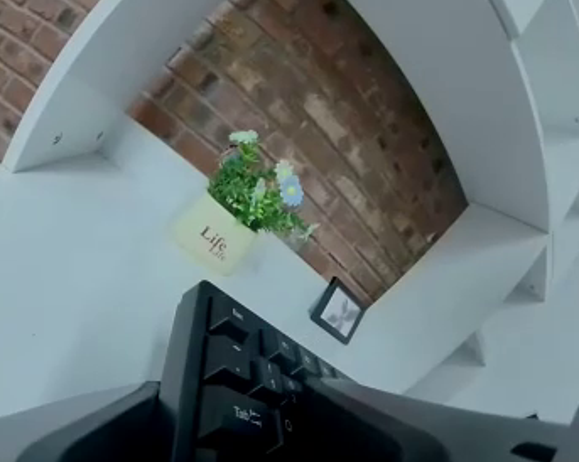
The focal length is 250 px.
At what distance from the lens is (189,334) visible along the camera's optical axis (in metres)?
0.099

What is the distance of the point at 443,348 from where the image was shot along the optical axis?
1.563 feet

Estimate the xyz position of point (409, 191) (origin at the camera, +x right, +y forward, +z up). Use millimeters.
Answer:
(317, 669, 106)

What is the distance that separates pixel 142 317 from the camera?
16.8cm

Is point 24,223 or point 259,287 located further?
point 259,287

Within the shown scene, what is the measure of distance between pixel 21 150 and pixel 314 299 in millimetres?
578

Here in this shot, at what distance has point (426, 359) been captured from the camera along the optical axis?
483mm

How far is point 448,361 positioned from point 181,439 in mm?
833

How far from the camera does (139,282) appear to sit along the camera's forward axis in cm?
19.7

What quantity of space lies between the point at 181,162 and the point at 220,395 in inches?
15.53

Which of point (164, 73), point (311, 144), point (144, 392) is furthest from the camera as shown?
point (311, 144)

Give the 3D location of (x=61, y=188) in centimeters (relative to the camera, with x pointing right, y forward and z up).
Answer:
(-22.8, 19.6, 5.0)

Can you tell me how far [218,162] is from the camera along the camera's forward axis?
1.613 feet

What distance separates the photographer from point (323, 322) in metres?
0.571

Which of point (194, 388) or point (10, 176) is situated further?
point (10, 176)

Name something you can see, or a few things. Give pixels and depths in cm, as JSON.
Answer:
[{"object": "long black computer keyboard", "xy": [242, 403], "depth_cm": 8.8}]

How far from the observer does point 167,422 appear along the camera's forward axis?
0.229ft

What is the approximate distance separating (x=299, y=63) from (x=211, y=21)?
186mm
